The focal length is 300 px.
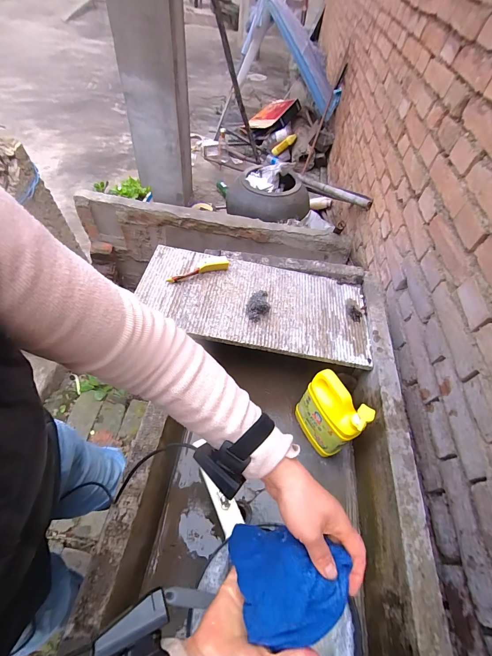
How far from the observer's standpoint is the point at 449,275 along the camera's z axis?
2.269ft

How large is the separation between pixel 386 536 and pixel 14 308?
0.67 metres

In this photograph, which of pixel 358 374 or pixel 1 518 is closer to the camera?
pixel 1 518

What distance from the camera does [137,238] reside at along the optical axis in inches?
54.13

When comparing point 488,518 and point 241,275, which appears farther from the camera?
point 241,275

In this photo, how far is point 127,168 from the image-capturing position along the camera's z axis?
7.590ft

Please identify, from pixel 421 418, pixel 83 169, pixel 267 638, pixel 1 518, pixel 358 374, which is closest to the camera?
pixel 1 518

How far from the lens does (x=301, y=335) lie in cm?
73.4

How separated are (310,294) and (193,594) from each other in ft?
2.21

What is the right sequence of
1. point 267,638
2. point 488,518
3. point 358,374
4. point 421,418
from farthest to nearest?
point 358,374
point 421,418
point 488,518
point 267,638

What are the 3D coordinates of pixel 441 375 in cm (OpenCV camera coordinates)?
(43.1, 10.4, 65.5)

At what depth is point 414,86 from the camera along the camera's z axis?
104.1 cm

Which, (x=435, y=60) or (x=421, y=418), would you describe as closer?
(x=421, y=418)

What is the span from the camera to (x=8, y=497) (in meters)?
0.18

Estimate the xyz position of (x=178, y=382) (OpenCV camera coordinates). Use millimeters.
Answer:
(-71, 57, 311)

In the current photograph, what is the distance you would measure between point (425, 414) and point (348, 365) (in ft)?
0.67

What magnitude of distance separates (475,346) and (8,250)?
2.316 feet

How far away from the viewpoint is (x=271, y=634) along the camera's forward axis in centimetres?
30.5

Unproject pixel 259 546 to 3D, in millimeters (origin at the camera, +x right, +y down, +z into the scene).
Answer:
(15, 257, 350)

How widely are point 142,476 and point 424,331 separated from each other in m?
0.72

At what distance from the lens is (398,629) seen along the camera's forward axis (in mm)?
462

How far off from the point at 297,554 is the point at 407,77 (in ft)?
5.06

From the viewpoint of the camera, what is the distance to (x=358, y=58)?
2030mm
